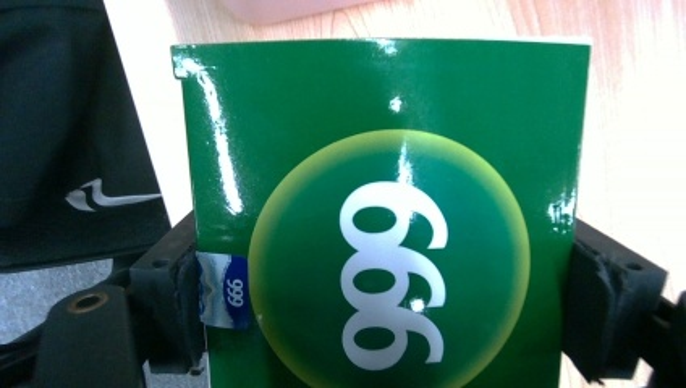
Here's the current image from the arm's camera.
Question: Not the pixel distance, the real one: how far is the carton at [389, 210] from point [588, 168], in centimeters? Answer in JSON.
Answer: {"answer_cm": 22.5}

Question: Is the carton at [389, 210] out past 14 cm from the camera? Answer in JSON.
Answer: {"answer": false}

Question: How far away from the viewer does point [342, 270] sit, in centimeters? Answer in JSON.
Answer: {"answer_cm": 6.8}

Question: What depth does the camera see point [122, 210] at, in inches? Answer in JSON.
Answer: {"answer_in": 13.9}

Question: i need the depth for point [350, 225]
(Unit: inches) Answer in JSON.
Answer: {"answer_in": 2.6}

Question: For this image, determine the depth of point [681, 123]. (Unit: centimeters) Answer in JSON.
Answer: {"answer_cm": 22.9}

